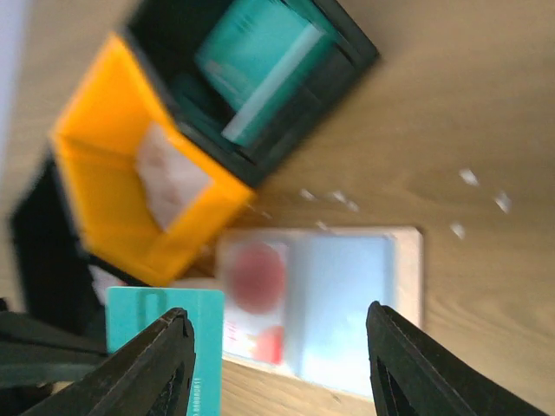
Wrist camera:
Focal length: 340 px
Input: Estimate how far from the lens the spot at (54, 206) is. Answer in metres.
Output: around 0.376 m
Input: Give me the depth of the spot at (429, 347). Answer in metres.
Output: around 0.068 m
Input: Depth estimate for the spot at (175, 264), please. Answer in metres.
Output: around 0.276 m
